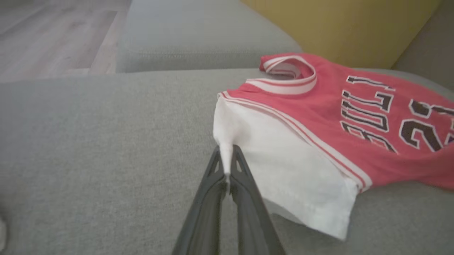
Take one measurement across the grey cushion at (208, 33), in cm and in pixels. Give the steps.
Real size: about 50.7 cm
Endpoints: (121, 36), (283, 31)
Apparent size = sqrt((283 - 121)^2 + (36 - 31)^2) = 162 px
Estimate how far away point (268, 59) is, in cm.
29.0
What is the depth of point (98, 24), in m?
1.354
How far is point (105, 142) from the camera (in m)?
0.160
